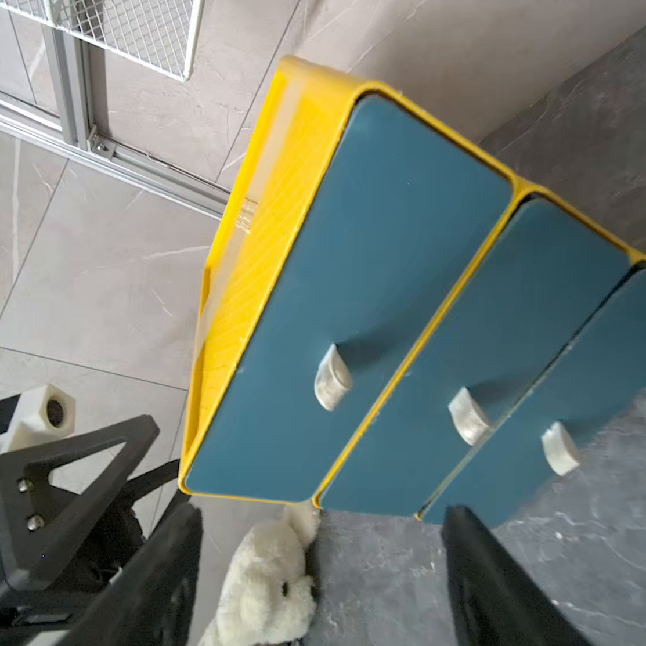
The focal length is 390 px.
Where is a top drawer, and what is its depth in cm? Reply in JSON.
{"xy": [407, 206], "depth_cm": 13.3}
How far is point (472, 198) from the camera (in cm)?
13.6
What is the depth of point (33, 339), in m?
0.510
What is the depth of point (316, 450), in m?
0.188
